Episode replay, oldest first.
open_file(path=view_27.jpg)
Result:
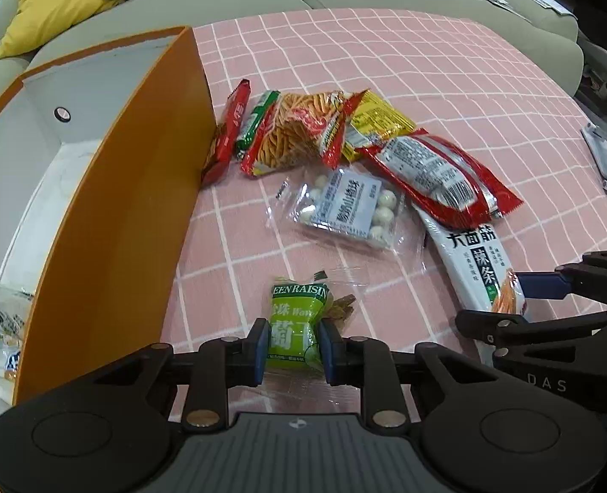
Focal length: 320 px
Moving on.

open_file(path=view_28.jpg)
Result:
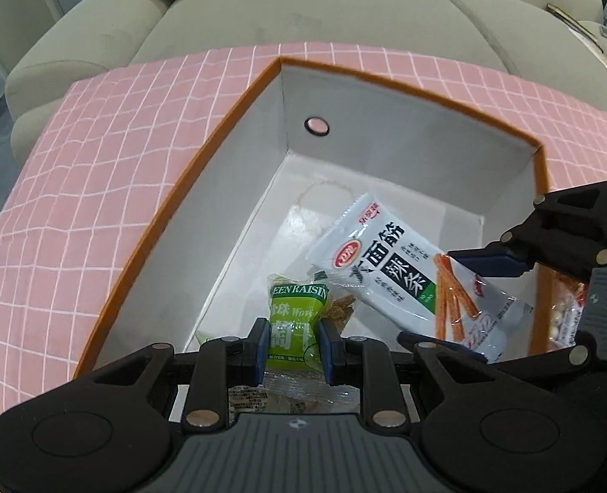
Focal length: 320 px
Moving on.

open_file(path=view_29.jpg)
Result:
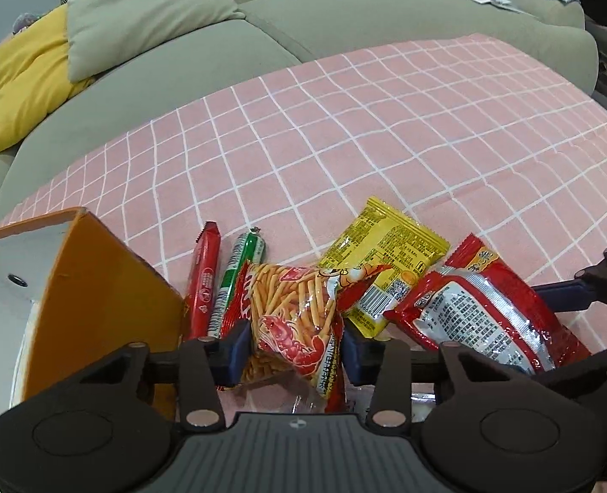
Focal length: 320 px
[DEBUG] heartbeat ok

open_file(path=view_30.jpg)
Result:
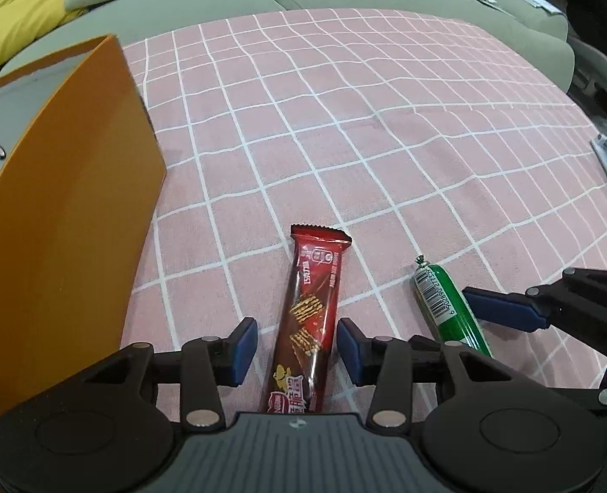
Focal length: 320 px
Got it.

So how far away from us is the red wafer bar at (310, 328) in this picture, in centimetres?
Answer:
14.0
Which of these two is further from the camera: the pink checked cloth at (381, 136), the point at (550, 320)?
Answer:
pink checked cloth at (381, 136)
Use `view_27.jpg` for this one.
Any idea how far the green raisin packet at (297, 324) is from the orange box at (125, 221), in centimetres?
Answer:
10.0
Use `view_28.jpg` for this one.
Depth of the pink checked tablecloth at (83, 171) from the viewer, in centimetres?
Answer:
30.9
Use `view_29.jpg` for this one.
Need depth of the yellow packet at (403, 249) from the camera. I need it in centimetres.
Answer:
19.6
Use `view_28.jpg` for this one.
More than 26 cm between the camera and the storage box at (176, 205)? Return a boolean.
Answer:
False
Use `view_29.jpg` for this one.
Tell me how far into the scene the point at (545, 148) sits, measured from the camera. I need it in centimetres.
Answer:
23.6
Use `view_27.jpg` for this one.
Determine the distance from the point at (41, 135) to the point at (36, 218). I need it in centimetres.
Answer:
9.5
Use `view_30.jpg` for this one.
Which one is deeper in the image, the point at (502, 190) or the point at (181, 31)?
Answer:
point at (181, 31)
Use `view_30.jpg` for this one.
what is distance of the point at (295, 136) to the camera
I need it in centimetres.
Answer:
23.0
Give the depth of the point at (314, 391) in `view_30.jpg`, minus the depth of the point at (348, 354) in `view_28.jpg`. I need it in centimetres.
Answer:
2.3
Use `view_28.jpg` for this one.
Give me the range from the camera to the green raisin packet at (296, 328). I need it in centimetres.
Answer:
13.9
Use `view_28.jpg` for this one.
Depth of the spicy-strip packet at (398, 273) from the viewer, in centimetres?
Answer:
16.8
